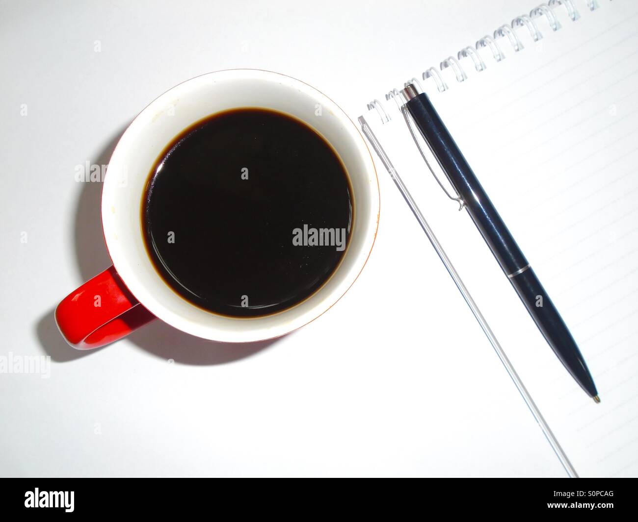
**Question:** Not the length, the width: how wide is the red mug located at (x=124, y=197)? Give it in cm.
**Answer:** 8.4 centimetres

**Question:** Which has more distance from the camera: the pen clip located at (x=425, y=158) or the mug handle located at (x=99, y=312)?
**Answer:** The pen clip

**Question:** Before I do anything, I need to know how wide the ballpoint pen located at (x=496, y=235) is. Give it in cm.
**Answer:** 0.9 centimetres

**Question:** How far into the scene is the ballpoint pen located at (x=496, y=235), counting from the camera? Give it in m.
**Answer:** 0.213 metres

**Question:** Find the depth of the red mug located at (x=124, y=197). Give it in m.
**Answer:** 0.184 metres

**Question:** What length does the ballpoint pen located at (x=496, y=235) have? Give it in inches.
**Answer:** 5.5 inches

